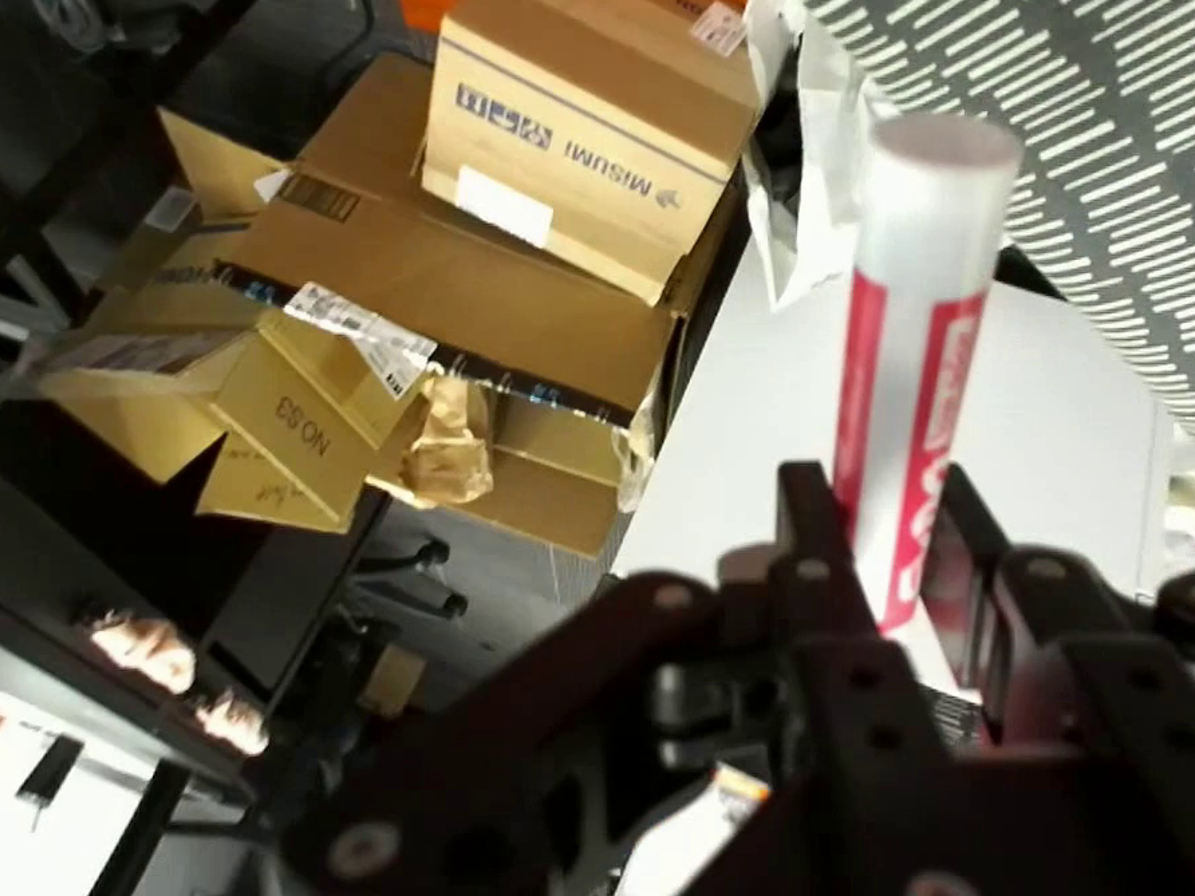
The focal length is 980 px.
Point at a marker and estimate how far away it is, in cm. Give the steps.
Location: (927, 293)
Endpoints: (844, 354), (966, 383)
Span in pixels = sqrt((966 - 844)^2 + (383 - 354)^2) = 125 px
True span ≈ 1.6 cm
Depth = focal length * true span / span in pixels = 980 * 1.6 / 125 = 12.5 cm
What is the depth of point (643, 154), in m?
0.906
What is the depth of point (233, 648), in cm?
148.5
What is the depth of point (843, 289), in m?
1.054
